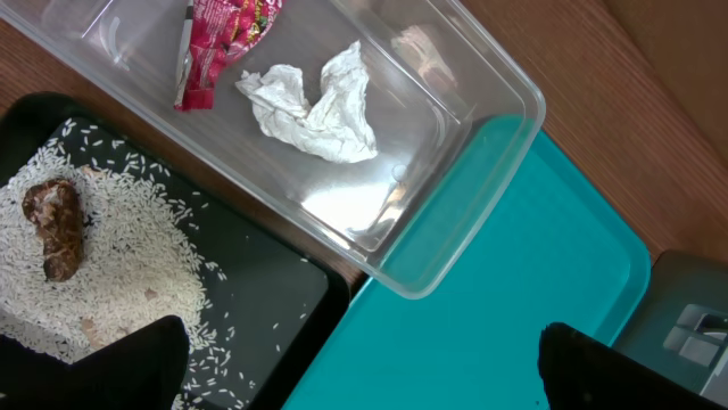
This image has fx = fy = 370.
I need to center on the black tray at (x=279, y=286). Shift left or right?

Left!

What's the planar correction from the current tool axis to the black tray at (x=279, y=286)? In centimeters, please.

The gripper should go 7.7 cm left and 13.6 cm down.

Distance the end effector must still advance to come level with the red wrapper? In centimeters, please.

23.9 cm.

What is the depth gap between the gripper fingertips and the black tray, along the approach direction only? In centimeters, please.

19.3 cm forward.

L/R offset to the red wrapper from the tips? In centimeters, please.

Just about 10.1 cm left.

